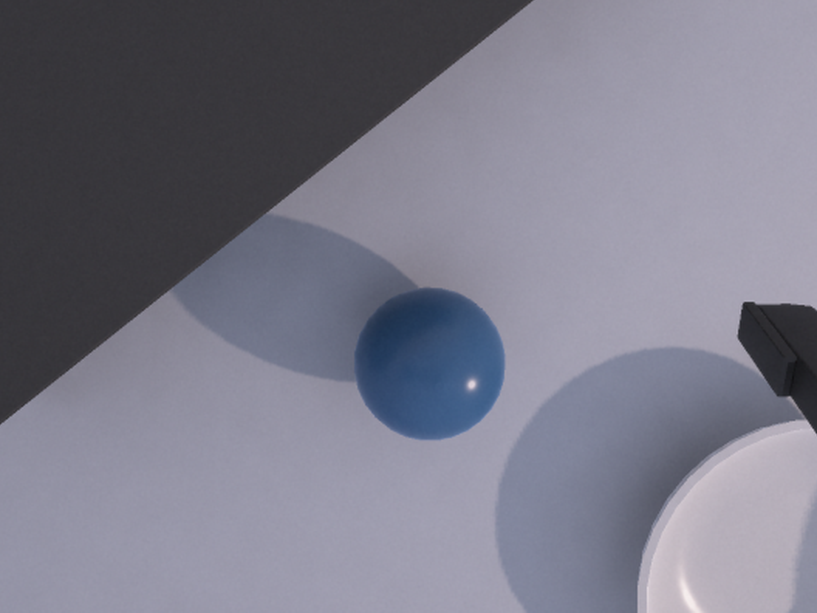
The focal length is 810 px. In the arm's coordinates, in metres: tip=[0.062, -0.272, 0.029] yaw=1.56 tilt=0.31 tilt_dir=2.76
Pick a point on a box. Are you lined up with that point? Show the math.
Box: at (101, 82)
Going straight down, the gripper lands at: (344, 226)
Gap right in the image ≈ -0.049 m
Gap up in the image ≈ 0.039 m
Image right, in the arm's axes = (cos(yaw), sin(yaw)) = (cos(1.56), sin(1.56)) = (0.011, 1.000)
Image up, in the arm's axes = (-sin(yaw), cos(yaw)) = (-1.000, 0.011)
Move = gap right · image right + gap up · image up = -0.049 · (0.011, 1.000) + 0.039 · (-1.000, 0.011) = (-0.040, -0.049) m
New position = tip + move = (0.062, -0.272) + (-0.040, -0.049) = (0.022, -0.321) m
Length of the move = √((-0.040)² + (-0.049)²) = 0.063 m
Lined up (within 0.02 m)? 0.063 ≥ 0.02, so no
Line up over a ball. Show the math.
Ball: at (429, 364)
Going straight down, the gripper lands at: (344, 226)
Gap right in the image ≈ 0.020 m
Gap up in the image ≈ -0.031 m
Image right, in the arm's axes = (cos(yaw), sin(yaw)) = (cos(1.56), sin(1.56)) = (0.011, 1.000)
Image up, in the arm's axes = (-sin(yaw), cos(yaw)) = (-1.000, 0.011)
Move = gap right · image right + gap up · image up = 0.020 · (0.011, 1.000) + (-0.031) · (-1.000, 0.011) = (0.031, 0.020) m
New position = tip + move = (0.062, -0.272) + (0.031, 0.020) = (0.093, -0.252) m
Length of the move = √(0.031² + 0.020²) = 0.037 m
Lined up before the move (within 0.02 m)? 0.037 ≥ 0.02, so no
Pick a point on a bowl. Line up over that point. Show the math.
Bowl: at (771, 536)
Going straight down, the gripper lands at: (344, 226)
Gap right in the image ≈ 0.138 m
Gap up in the image ≈ -0.108 m
Image right, in the arm's axes = (cos(yaw), sin(yaw)) = (cos(1.56), sin(1.56)) = (0.011, 1.000)
Image up, in the arm's axes = (-sin(yaw), cos(yaw)) = (-1.000, 0.011)
Move = gap right · image right + gap up · image up = 0.138 · (0.011, 1.000) + (-0.108) · (-1.000, 0.011) = (0.110, 0.137) m
New position = tip + move = (0.062, -0.272) + (0.110, 0.137) = (0.172, -0.135) m
Length of the move = √(0.110² + 0.137²) = 0.176 m
Lined up before the move (within 0.02 m)? 0.176 ≥ 0.02, so no
